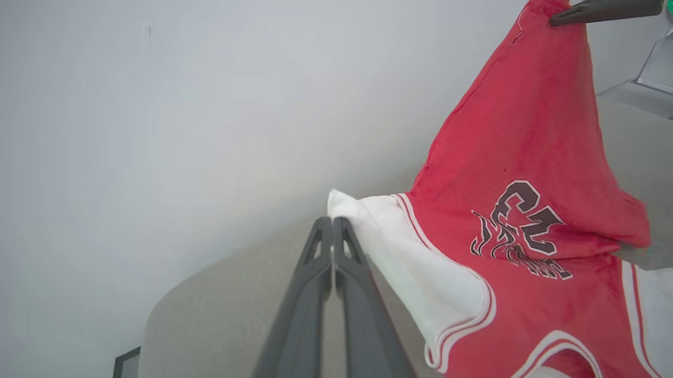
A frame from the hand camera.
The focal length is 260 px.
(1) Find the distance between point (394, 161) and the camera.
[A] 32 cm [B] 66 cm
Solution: [B] 66 cm
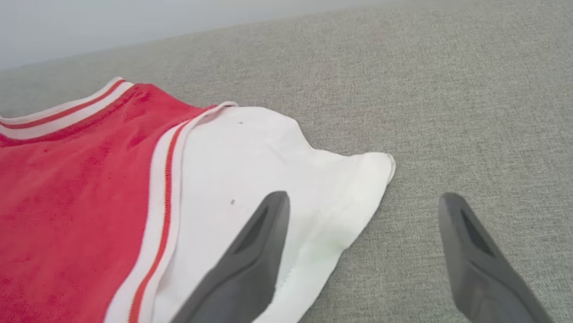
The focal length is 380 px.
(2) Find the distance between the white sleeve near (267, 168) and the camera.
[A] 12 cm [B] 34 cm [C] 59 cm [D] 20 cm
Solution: [D] 20 cm
